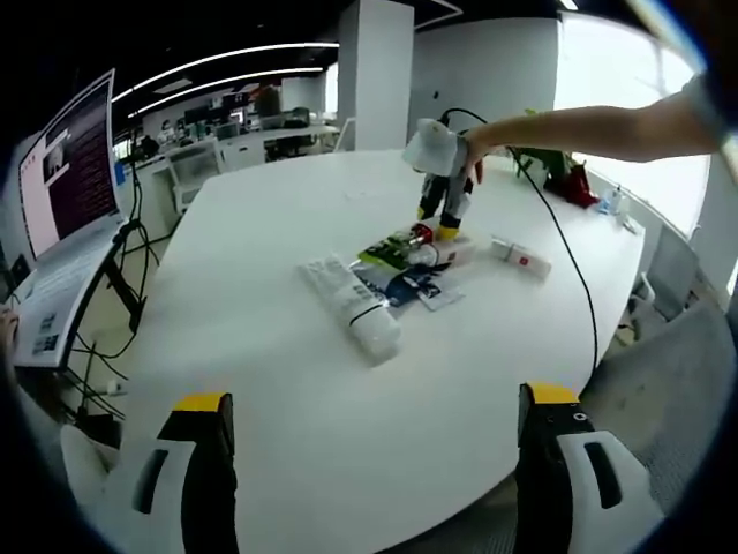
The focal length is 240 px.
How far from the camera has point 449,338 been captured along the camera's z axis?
0.849 ft

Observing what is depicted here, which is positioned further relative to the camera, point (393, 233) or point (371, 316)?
point (393, 233)

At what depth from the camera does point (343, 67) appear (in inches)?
85.68

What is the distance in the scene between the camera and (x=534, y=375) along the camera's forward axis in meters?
0.213

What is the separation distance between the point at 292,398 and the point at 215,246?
344mm

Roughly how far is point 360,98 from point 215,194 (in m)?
2.426

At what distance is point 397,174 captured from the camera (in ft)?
2.458

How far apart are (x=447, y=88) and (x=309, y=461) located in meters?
3.666

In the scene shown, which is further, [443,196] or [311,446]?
[443,196]

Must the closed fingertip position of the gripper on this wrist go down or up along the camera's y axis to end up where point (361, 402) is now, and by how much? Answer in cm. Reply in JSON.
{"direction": "down", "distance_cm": 6.2}

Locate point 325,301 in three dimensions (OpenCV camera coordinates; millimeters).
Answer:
(-60, 31, 297)

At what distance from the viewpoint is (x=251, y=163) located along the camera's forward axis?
6.149 feet

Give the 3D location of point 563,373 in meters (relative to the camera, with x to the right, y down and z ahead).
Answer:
(0.227, 0.115, 0.210)

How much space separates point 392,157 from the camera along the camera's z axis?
0.985 meters

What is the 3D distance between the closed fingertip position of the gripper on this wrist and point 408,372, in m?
0.116

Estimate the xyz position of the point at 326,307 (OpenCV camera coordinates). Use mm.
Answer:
(-57, 37, 290)

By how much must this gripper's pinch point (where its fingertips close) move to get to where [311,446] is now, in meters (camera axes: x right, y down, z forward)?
(-0.049, 0.090, 0.039)

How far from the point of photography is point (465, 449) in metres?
0.161

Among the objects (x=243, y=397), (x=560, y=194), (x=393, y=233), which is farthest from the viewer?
(x=560, y=194)

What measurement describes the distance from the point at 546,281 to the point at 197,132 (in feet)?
17.991

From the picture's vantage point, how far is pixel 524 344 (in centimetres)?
24.8

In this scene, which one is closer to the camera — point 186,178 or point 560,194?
point 560,194

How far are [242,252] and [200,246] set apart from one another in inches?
4.78

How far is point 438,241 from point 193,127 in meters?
5.341

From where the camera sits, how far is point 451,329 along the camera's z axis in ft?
0.881

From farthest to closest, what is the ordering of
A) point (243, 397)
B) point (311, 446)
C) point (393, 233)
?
point (393, 233), point (243, 397), point (311, 446)

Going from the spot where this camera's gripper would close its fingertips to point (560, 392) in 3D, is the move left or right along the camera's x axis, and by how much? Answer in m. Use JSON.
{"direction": "right", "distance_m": 0.084}
